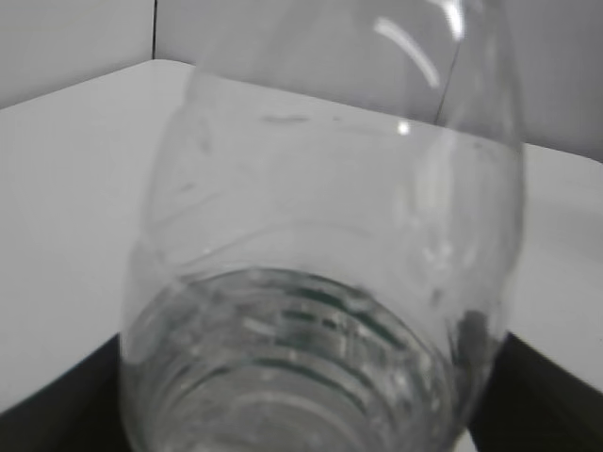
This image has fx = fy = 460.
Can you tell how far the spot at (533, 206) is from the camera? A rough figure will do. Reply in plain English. Roughly 410 millimeters.
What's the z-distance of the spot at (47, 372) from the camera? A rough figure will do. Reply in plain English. That's 173 millimeters.
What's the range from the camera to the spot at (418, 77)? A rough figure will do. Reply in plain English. Its depth is about 603 millimeters.
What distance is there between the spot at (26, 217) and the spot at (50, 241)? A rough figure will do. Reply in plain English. My estimate is 28 millimeters.
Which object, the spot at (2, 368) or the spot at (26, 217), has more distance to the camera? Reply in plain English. The spot at (26, 217) is more distant.
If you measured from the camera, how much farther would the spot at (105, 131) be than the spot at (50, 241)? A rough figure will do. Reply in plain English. Approximately 139 millimeters.
